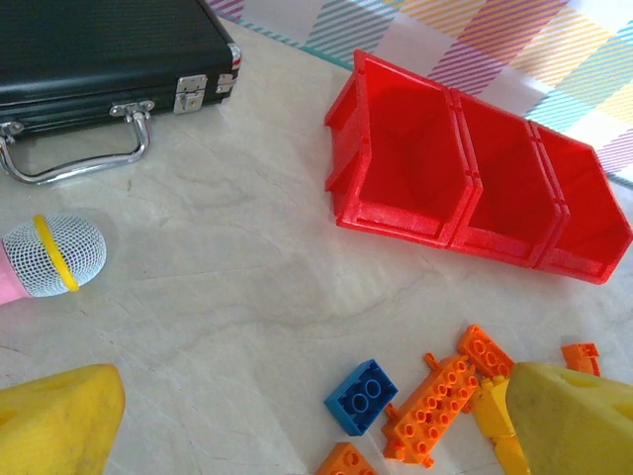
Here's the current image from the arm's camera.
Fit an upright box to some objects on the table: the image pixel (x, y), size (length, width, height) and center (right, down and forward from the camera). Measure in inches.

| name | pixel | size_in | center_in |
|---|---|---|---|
| blue toy brick | [358, 401] | [2.0, 1.5, 0.9] | [1.3, 4.8, 11.8] |

